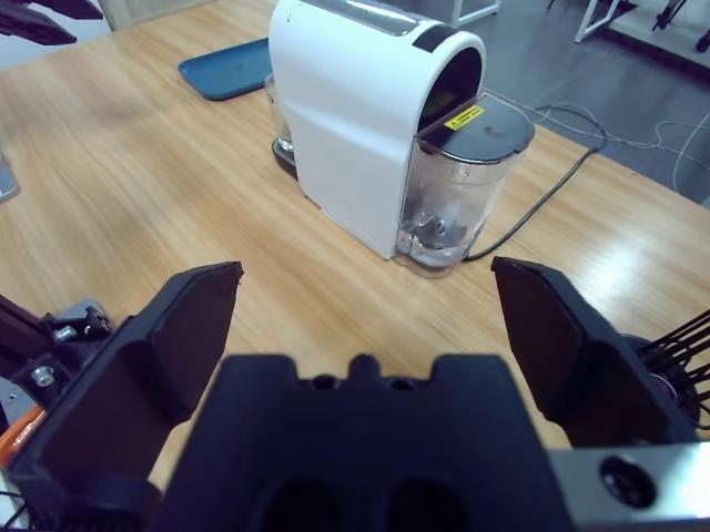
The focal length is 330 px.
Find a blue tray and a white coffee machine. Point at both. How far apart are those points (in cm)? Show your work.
Blue tray: at (223, 74), depth ≈ 64.1 cm
White coffee machine: at (383, 105), depth ≈ 26.9 cm
Difference in the image plane ≈ 39.0 cm
Depth difference = 64.1 - 26.9 = 37.2 cm
Total distance = √(difference in the image plane² + depth difference²) = √(39.0² + 37.2²) = 53.9 cm
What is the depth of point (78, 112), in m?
0.561
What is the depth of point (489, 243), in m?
0.426
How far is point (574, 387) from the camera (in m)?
0.077
